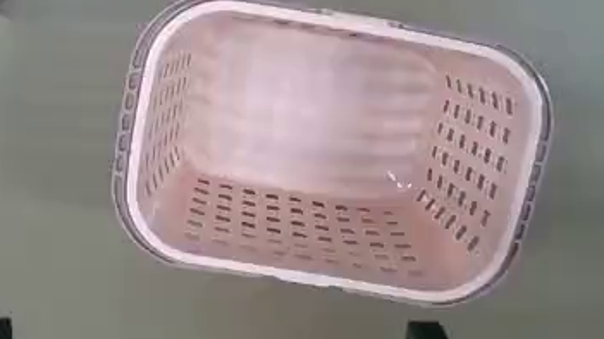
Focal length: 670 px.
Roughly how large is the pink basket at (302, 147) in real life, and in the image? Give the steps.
Actual size: about 29.5 cm
Edge pixels: (123, 117), (536, 182)
Size in the image = sqrt((536 - 123)^2 + (182 - 117)^2) = 418 px
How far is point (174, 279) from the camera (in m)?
0.67
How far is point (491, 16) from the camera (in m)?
0.63
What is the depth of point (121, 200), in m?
0.47
